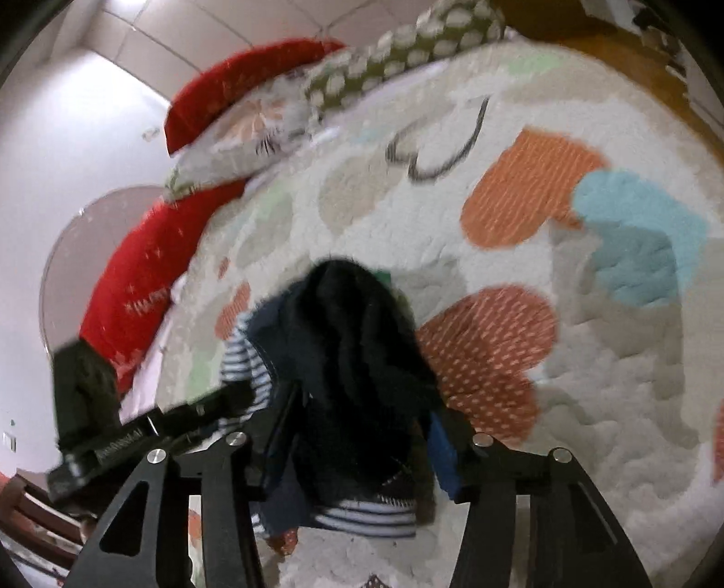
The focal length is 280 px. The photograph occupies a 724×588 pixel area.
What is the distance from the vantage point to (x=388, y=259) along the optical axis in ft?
0.674

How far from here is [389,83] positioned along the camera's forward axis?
0.392 metres

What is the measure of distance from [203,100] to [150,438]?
74.8 cm

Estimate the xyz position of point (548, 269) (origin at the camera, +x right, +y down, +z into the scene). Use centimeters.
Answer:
(9.8, -1.5, 12.5)

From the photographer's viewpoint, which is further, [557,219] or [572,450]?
[557,219]

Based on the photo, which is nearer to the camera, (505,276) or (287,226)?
(505,276)

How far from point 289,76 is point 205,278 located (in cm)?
57.2

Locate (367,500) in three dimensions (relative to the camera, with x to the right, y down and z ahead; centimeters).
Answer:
(0.3, 9.1, 10.0)

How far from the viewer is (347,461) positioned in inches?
4.02

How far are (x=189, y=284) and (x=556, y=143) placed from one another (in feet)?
2.107

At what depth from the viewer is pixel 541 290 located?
0.405 ft

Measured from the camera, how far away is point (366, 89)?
411 millimetres

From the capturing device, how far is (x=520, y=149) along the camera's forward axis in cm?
16.3

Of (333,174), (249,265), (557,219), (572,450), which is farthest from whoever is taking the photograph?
(249,265)

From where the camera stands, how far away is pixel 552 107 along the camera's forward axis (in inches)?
6.07

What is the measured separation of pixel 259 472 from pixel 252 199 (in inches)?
21.45

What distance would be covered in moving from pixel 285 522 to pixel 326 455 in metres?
0.052

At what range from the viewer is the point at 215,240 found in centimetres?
53.9

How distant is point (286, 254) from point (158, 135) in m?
2.191

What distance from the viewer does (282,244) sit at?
0.326m

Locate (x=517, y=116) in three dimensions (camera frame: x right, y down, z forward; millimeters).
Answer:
(130, -152, 176)

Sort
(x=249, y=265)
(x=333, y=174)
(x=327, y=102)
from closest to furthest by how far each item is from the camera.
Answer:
(x=333, y=174)
(x=249, y=265)
(x=327, y=102)

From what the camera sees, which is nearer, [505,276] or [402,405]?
[402,405]
